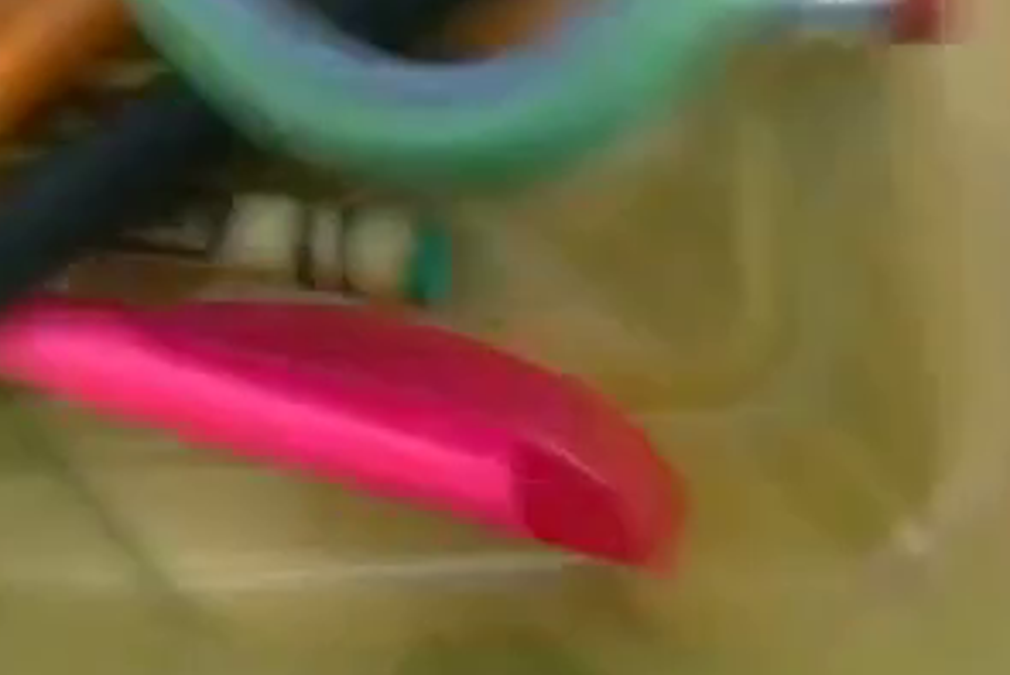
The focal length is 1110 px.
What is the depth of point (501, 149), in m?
0.092
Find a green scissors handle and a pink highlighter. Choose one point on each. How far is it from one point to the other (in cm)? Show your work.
Green scissors handle: at (368, 114), depth ≈ 9.2 cm
Pink highlighter: at (337, 392), depth ≈ 10.4 cm
Offset across the image ≈ 2.2 cm
Depth offset = 10.4 − 9.2 = 1.2 cm
Straight-line distance = √(offset across the image² + depth offset²) = √(2.2² + 1.2²) = 2.5 cm
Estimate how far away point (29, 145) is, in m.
0.108
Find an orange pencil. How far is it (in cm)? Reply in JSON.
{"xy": [63, 32], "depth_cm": 10.3}
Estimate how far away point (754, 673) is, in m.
0.111
